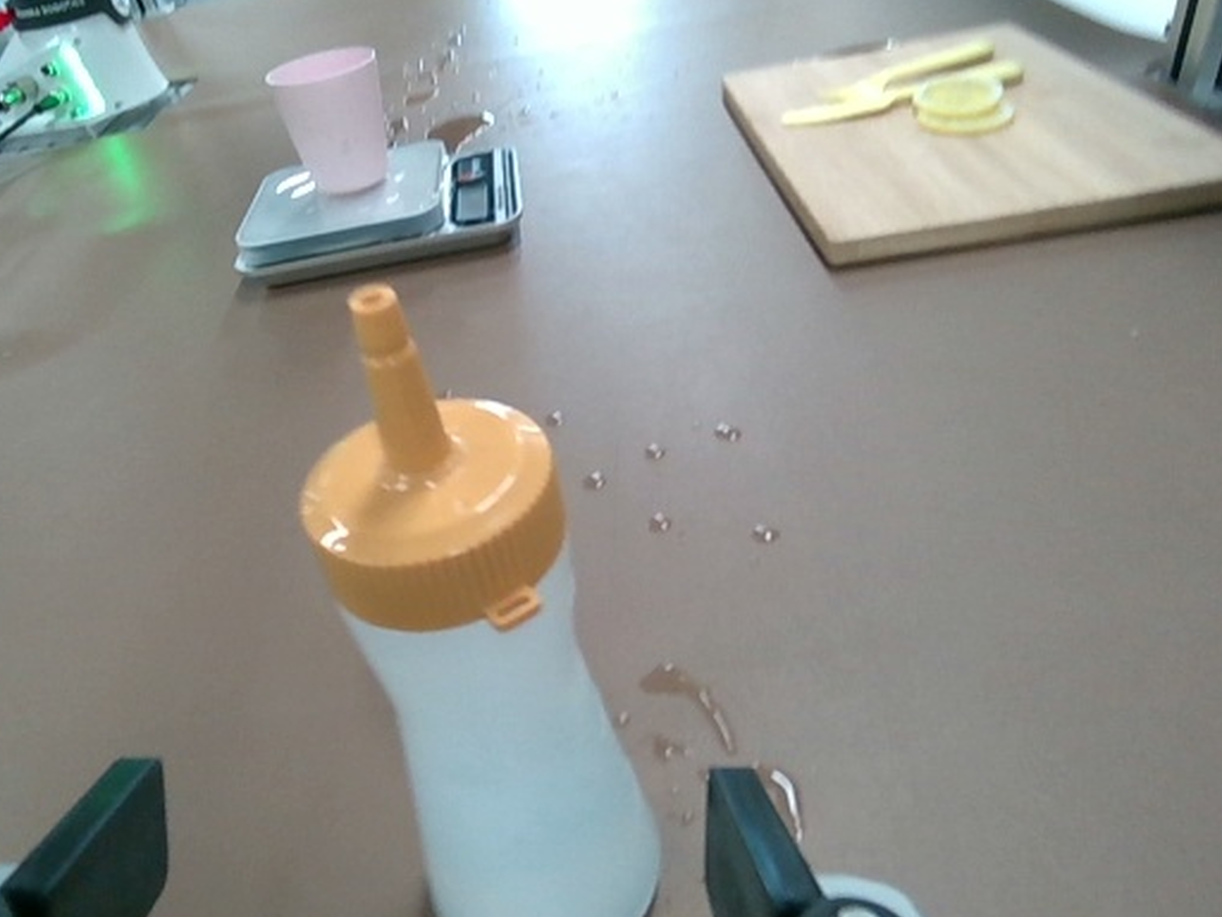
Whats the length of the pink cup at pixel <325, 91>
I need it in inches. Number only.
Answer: 4
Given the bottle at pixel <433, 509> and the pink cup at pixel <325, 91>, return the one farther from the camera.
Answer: pink cup
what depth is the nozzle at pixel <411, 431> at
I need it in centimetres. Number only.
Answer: 18
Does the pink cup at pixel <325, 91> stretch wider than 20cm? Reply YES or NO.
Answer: NO
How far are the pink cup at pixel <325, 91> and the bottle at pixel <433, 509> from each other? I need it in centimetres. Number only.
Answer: 51
